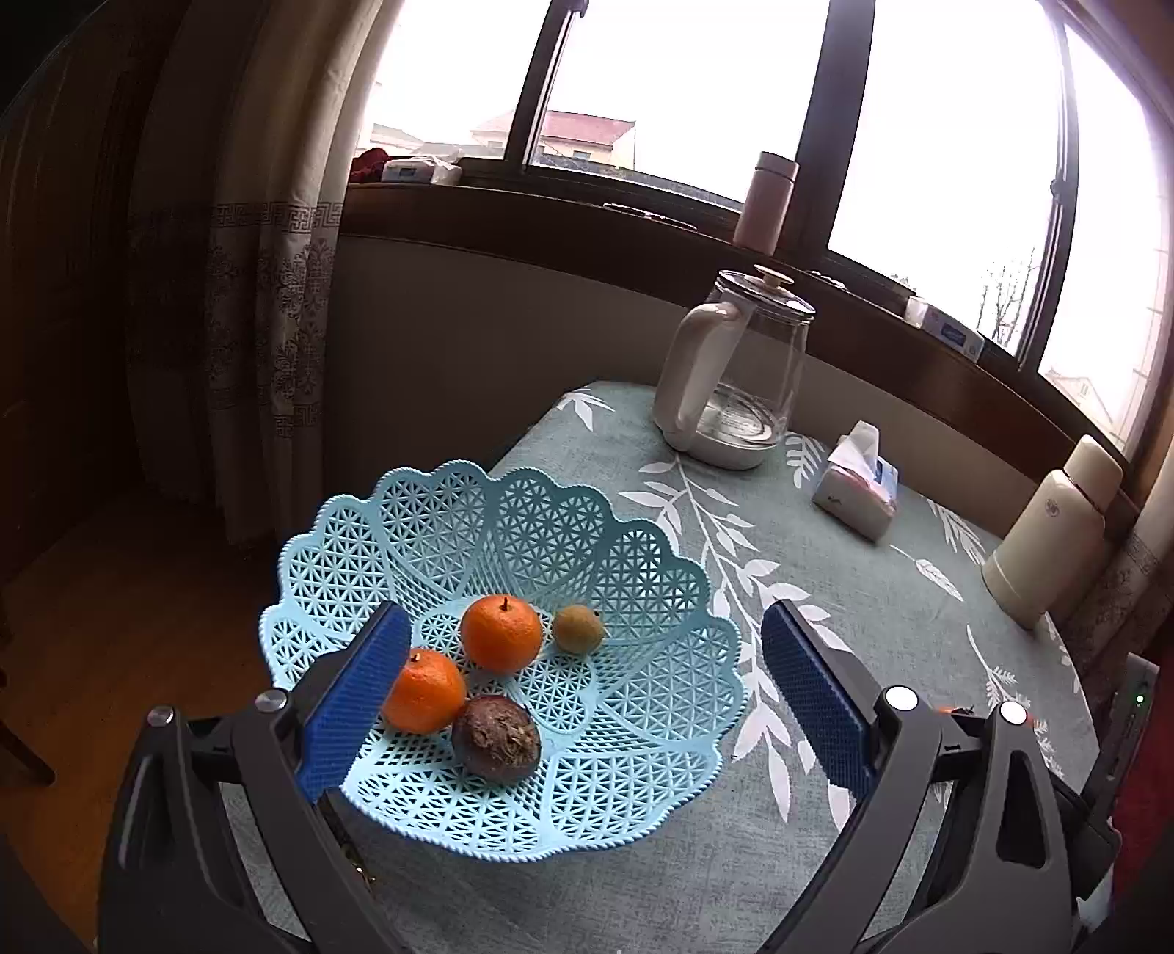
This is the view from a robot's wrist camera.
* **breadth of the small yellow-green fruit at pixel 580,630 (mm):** 26
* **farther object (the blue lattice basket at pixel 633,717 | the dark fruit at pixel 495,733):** blue lattice basket
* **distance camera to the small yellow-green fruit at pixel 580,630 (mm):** 228
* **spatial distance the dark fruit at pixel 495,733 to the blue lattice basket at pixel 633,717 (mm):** 76
